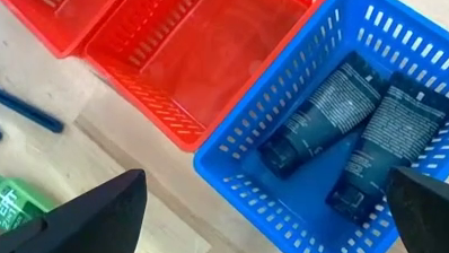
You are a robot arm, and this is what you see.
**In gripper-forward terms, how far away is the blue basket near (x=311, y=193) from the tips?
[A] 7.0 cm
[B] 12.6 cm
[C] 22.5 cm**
[B]

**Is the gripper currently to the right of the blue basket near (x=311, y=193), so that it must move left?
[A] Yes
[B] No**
[B]

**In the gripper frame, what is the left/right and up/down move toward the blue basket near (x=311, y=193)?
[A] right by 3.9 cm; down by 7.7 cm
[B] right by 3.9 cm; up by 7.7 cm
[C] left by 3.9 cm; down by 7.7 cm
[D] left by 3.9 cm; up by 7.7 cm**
[A]

